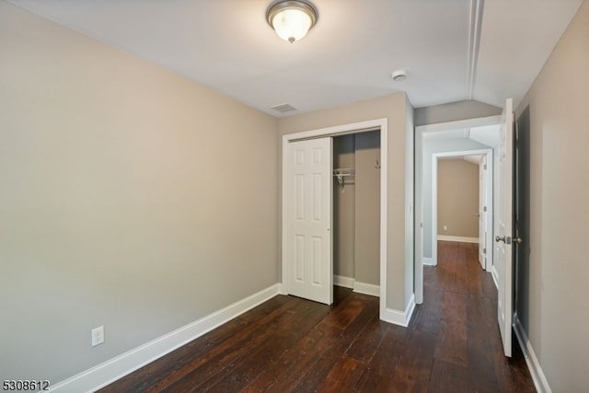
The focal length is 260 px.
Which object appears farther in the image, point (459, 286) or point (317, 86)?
point (459, 286)

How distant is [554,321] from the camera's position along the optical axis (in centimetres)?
161

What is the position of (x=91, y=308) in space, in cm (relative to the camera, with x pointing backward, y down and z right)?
(-181, 77, -140)

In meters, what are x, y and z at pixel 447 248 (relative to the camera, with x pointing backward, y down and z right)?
(-6.46, 1.27, 3.78)

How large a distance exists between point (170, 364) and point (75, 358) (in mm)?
641

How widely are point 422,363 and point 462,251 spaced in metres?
4.84

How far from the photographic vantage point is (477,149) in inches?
177

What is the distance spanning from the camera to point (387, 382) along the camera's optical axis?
1.89 m

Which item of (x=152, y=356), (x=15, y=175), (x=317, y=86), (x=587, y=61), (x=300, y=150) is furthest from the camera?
(x=300, y=150)

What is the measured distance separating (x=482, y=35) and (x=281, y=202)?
261cm

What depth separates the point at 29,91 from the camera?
155 cm

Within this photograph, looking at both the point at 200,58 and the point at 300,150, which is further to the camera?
the point at 300,150

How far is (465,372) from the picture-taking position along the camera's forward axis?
200cm

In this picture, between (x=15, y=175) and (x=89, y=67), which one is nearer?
(x=15, y=175)

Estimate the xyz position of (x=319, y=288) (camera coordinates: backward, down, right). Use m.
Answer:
(-3.33, 1.17, 0.32)

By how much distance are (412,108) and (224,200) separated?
2.45 m

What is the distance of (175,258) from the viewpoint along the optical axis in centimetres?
234

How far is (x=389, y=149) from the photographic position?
2775 mm

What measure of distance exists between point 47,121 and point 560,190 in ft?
10.2

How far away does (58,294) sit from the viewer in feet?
5.45

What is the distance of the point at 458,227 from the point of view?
7.34 meters

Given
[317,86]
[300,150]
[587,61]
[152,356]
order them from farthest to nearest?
[300,150], [317,86], [152,356], [587,61]

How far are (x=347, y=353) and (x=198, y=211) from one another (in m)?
1.86
